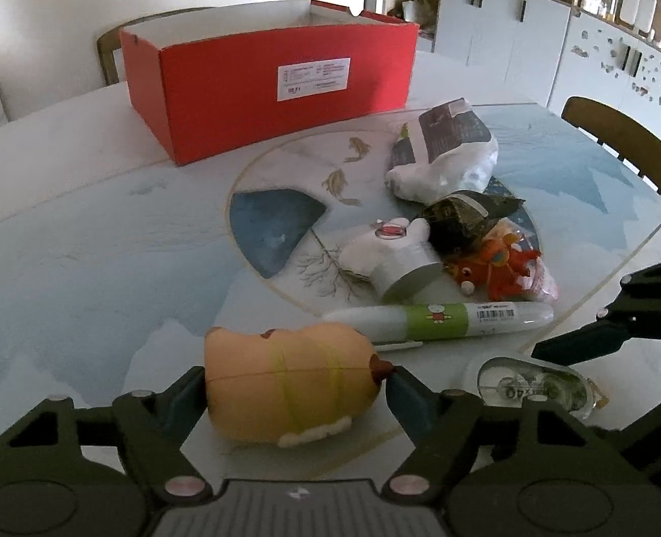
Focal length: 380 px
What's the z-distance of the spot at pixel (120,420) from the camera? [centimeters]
7.9
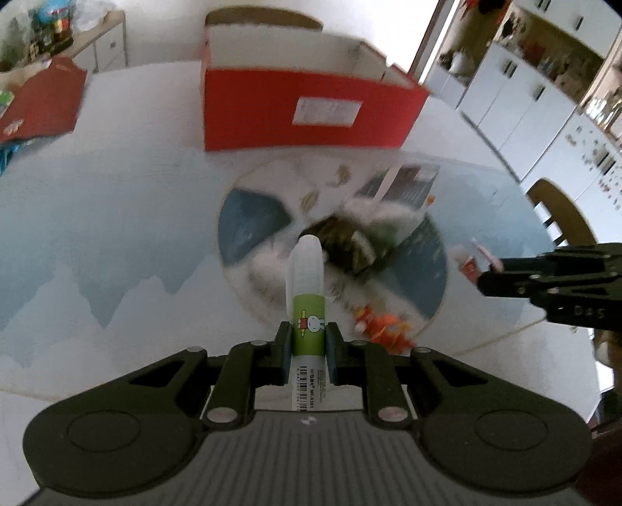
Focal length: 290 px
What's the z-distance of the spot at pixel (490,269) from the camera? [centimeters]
19.0
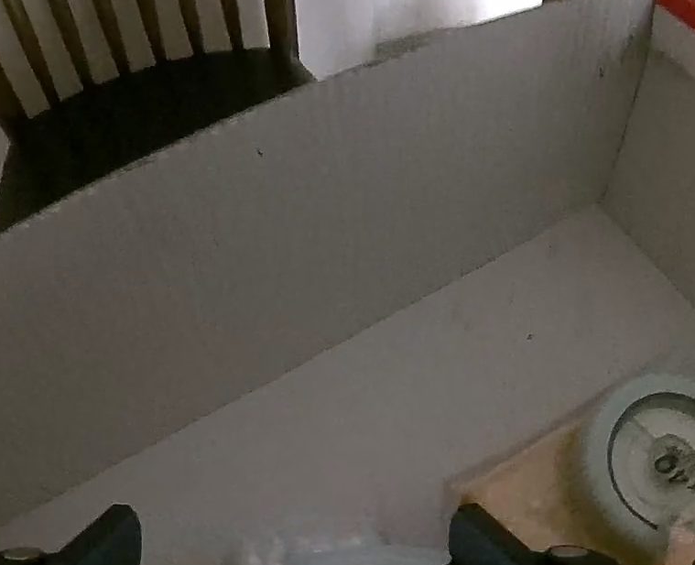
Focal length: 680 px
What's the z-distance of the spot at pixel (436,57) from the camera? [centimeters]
16.7
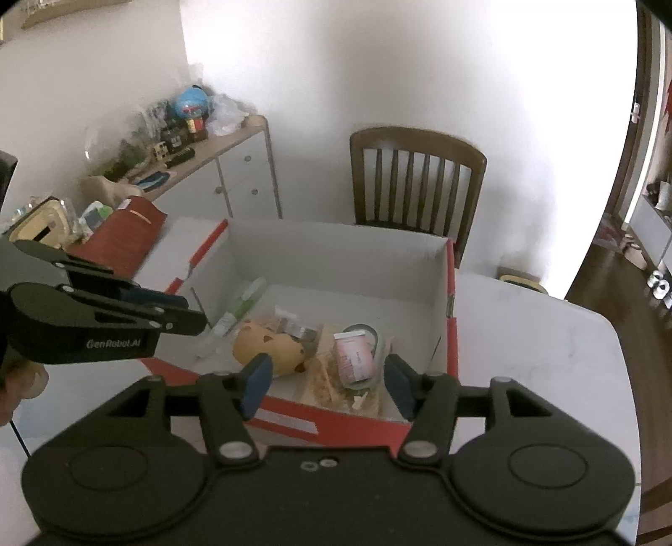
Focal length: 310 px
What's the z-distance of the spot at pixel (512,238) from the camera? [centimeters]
102.7
